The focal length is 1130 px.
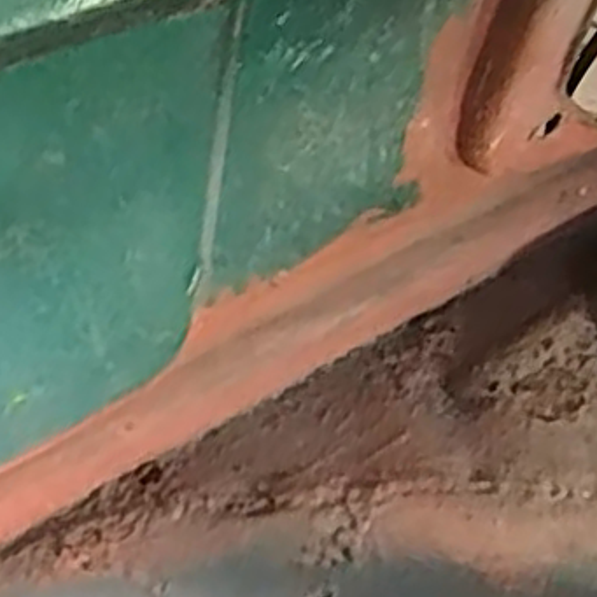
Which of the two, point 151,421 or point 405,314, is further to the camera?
point 405,314

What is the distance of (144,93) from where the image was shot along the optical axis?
25.8 centimetres

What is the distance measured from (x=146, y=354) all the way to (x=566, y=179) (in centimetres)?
19.8

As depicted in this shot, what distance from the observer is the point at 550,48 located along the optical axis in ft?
1.088

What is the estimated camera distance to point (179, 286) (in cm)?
31.5

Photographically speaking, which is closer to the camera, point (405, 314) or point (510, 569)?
point (510, 569)

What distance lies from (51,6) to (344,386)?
0.261 meters

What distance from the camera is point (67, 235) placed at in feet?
0.909

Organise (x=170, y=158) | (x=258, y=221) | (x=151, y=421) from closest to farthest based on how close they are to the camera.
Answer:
(x=170, y=158), (x=258, y=221), (x=151, y=421)

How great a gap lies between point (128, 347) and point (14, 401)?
0.107 feet

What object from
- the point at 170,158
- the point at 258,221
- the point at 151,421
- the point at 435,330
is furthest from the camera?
the point at 435,330

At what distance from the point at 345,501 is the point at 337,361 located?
0.060m

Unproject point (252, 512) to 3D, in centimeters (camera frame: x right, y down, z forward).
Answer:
(-1.4, 6.7, 36.6)

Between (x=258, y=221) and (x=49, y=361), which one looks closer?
(x=49, y=361)

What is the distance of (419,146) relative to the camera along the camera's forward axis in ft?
1.192

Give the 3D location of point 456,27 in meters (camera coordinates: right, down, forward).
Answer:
(0.048, -0.083, 0.335)

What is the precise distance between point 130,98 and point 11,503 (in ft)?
0.493

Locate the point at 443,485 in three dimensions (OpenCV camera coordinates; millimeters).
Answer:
(47, 60, 366)

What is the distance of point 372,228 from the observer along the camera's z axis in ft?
1.248

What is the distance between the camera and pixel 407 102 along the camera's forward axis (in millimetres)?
346

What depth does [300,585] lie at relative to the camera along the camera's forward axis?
36.9cm

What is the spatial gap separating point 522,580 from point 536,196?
0.493 ft

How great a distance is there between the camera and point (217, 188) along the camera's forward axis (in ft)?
1.027
